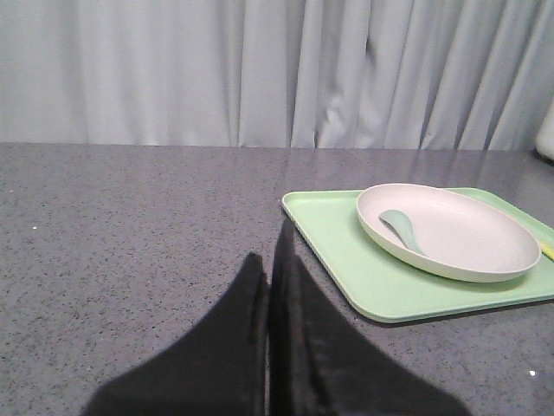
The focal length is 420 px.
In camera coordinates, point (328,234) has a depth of 54.1 centimetres.
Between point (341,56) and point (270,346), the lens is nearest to point (270,346).
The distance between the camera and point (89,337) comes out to 34.5 centimetres.
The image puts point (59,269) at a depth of 41.8 centimetres.
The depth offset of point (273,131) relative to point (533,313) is 37.9 centimetres.
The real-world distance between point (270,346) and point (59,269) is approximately 37.8 centimetres.
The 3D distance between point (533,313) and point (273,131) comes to 52.8 centimetres.
